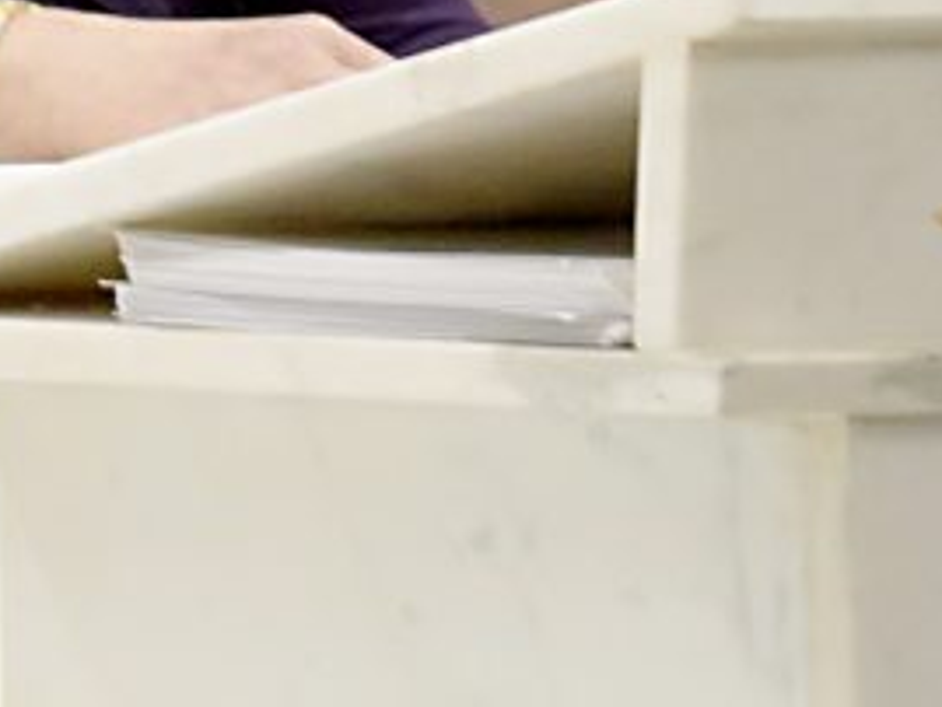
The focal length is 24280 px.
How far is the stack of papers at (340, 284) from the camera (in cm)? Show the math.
Edge pixels: (111, 291), (633, 294)
Physical size: about 14.6 cm
Apparent size = sqrt((633 - 111)^2 + (294 - 291)^2) = 522 px
Depth = focal length * physical size / apparent size = 24280 * 14.6 / 522 = 679.1 cm
